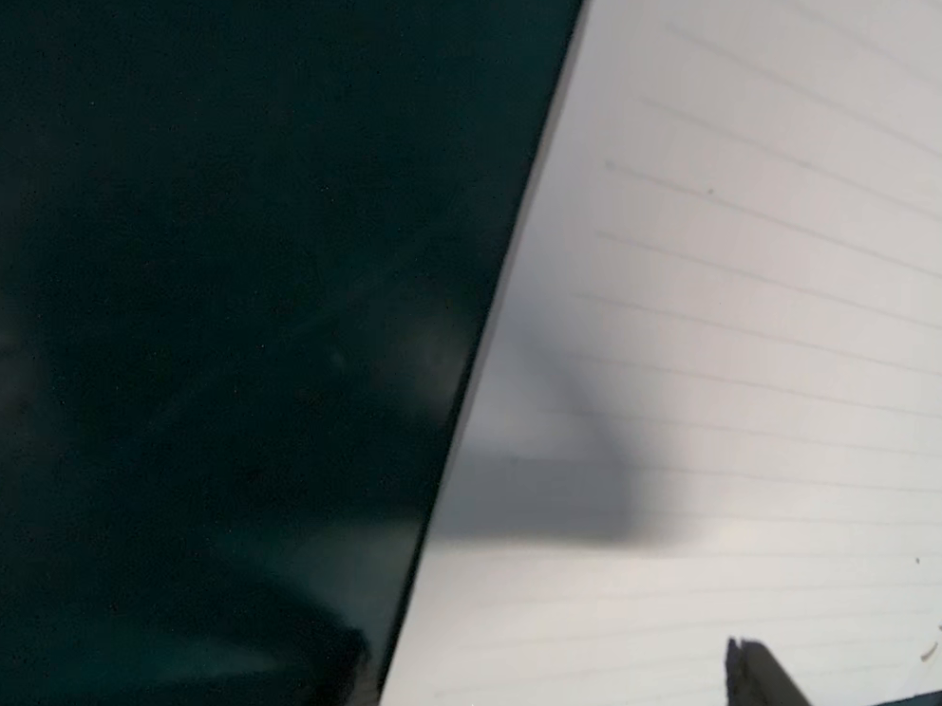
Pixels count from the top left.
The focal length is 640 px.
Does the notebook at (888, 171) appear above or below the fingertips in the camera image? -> above
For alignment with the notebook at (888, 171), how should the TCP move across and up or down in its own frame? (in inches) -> right by 2.0 in and up by 2.3 in
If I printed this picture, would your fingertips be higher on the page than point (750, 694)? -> yes
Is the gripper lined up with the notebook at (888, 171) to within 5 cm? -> no
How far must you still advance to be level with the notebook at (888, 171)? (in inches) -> 1.2 in
